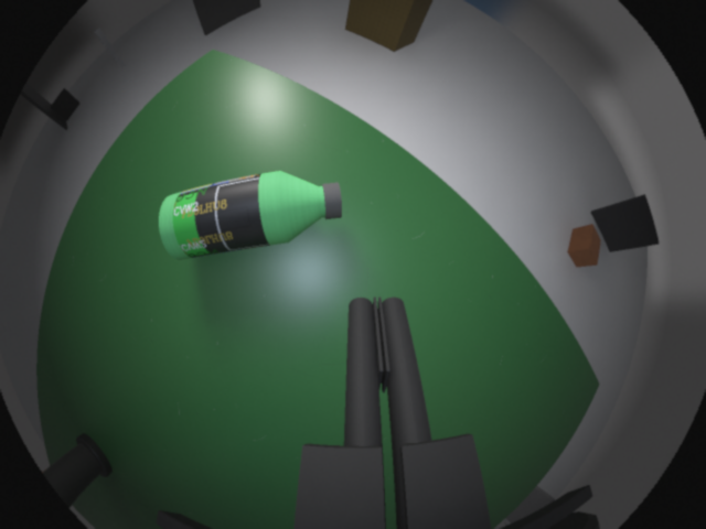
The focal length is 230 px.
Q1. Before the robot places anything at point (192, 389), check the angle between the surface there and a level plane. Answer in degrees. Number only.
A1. 0

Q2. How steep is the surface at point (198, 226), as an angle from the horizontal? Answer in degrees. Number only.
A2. 26

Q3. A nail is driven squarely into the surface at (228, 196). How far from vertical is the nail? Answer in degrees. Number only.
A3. 9

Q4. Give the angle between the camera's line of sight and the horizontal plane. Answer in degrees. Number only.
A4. 81

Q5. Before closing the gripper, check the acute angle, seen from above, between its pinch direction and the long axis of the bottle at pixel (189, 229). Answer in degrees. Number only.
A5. 8

